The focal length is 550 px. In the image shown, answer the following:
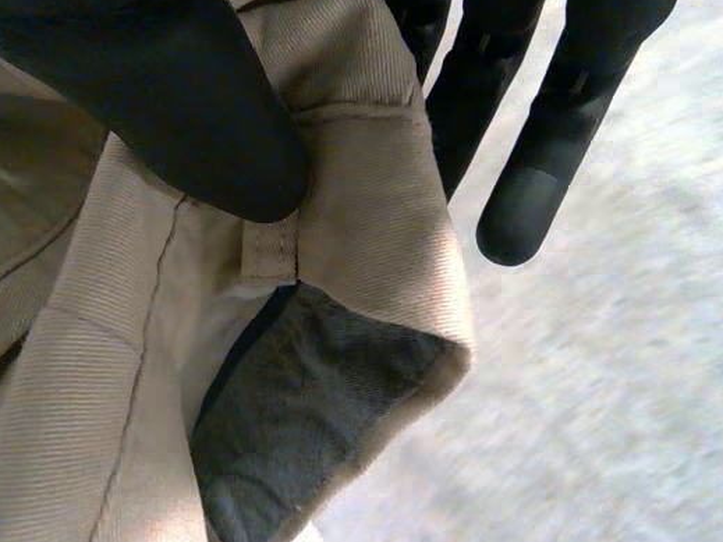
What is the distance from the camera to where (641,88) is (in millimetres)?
598

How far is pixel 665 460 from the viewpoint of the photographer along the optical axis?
23.46 inches

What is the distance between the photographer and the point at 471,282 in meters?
0.633

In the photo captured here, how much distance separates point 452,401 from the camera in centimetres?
63.8

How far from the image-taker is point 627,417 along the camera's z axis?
602 millimetres

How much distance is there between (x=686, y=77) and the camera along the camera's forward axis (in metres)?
0.590

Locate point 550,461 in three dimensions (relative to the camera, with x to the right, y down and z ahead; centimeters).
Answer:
(20.7, 20.9, 61.7)

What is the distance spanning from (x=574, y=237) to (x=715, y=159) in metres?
0.164

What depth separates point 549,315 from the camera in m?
0.617

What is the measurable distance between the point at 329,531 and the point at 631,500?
1.109ft

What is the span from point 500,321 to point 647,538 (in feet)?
0.888

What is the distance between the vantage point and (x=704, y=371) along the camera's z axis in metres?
0.589

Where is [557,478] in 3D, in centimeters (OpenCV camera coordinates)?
(21.4, 22.7, 61.6)

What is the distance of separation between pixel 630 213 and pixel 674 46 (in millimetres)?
187

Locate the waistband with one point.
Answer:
(353, 181)
